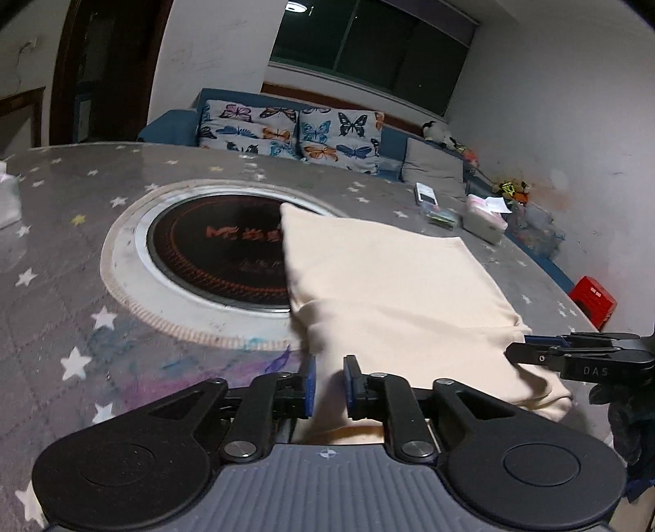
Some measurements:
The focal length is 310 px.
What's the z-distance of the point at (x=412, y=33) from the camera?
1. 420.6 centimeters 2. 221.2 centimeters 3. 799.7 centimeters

2. 221.2 centimeters

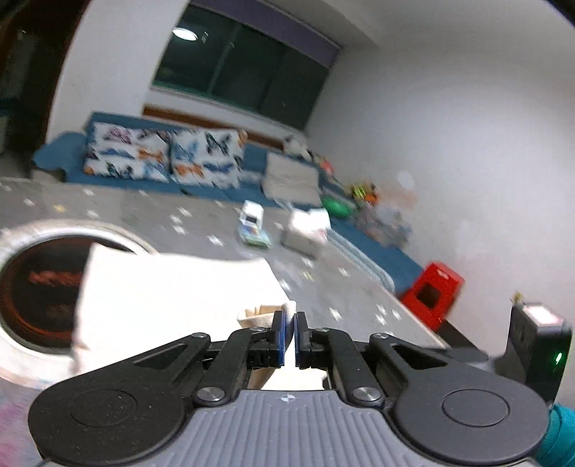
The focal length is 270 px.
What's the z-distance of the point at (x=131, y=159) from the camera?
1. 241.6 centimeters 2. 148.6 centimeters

2. 148.6 centimeters

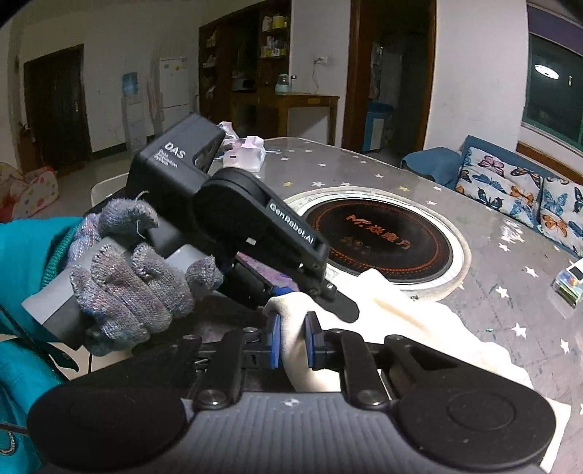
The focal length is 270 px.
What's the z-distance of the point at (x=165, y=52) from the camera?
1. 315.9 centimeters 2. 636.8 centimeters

1. 315.9 centimeters

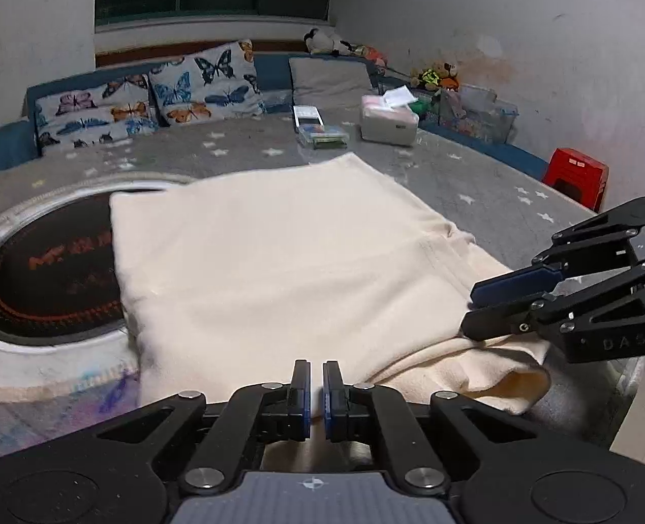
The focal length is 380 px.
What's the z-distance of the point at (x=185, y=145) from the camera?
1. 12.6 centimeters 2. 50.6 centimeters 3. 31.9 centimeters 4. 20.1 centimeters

2. 50.6 centimeters

